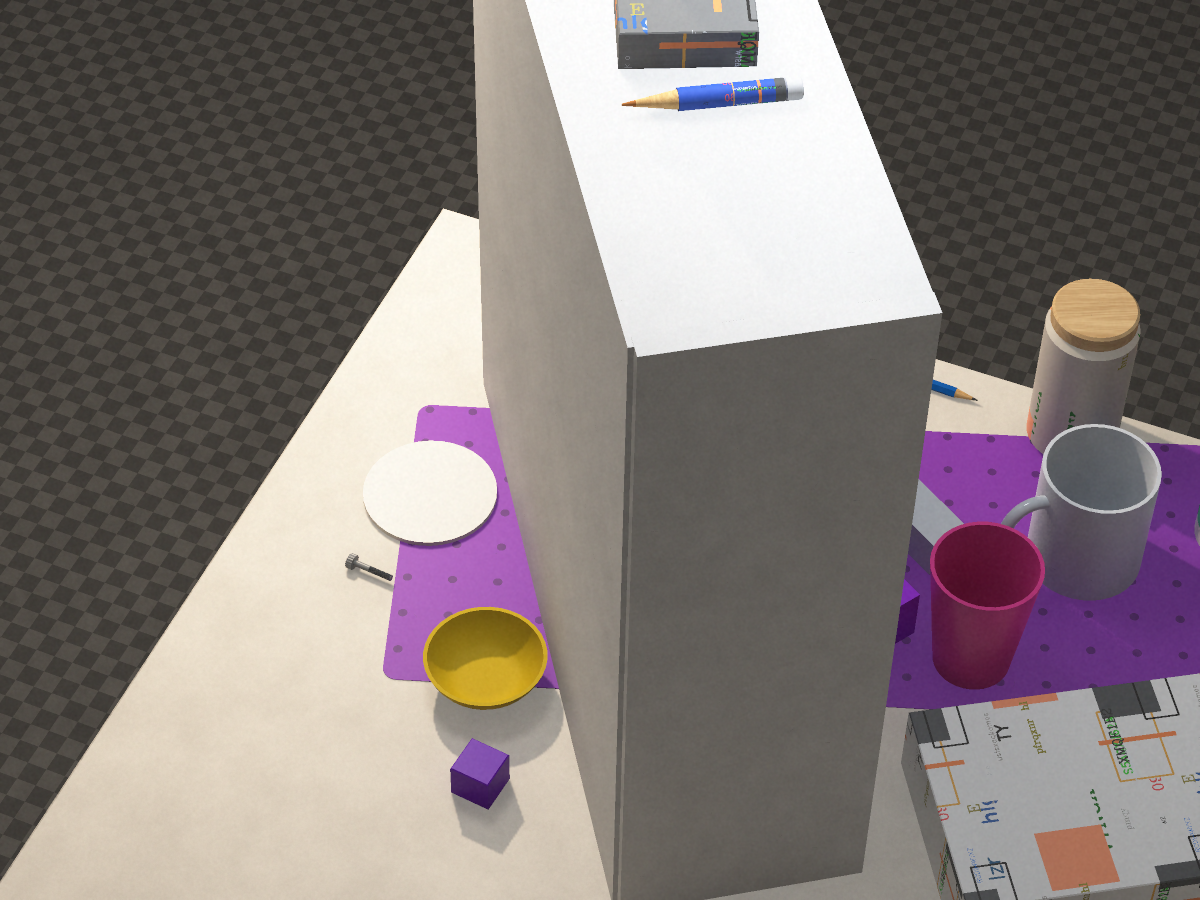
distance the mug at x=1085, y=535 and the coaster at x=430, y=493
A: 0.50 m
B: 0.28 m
A
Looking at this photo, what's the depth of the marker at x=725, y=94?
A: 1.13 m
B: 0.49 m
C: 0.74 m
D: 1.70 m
D
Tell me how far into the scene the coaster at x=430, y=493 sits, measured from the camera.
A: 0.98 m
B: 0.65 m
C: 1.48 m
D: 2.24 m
D
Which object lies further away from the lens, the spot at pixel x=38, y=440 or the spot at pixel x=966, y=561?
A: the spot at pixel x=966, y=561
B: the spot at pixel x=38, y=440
B
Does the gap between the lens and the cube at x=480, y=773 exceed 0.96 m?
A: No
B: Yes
B
